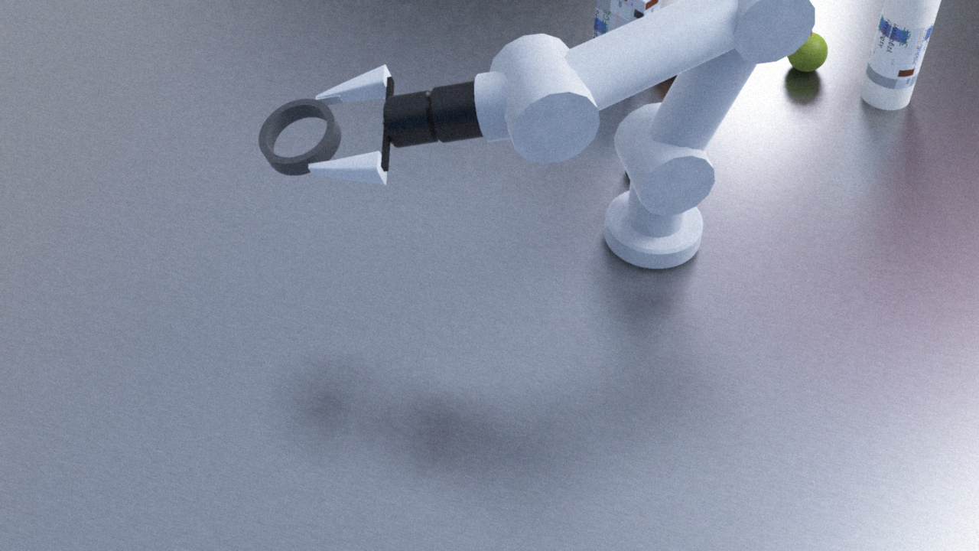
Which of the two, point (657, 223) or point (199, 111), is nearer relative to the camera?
point (657, 223)

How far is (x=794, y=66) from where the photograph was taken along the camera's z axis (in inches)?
81.39

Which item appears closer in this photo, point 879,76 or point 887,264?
point 887,264

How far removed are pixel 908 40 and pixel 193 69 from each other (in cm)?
107.8

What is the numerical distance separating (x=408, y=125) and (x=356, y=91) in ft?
0.338

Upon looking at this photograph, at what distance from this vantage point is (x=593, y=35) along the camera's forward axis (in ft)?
6.667

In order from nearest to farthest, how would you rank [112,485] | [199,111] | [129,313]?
[112,485], [129,313], [199,111]

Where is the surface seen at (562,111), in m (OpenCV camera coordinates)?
(0.079, -0.178, 1.433)

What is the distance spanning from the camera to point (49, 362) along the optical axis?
1630 millimetres

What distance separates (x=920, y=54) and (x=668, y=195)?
539mm

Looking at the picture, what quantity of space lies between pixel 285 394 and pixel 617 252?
48.5 cm

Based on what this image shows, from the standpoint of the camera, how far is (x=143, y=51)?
2.080m

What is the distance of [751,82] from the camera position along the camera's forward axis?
6.755 feet

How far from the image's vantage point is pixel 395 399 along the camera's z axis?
5.251ft

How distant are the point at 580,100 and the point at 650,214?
342 mm

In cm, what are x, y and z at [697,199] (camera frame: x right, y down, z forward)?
(26.7, -9.8, 170.0)

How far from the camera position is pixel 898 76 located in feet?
6.472

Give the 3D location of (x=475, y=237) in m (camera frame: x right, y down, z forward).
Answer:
(-0.019, -0.052, 1.802)

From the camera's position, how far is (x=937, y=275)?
1.770 metres

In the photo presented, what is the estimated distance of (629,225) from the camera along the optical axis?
5.821 feet

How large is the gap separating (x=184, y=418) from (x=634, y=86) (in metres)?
0.656

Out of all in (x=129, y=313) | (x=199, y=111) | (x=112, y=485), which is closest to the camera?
(x=112, y=485)
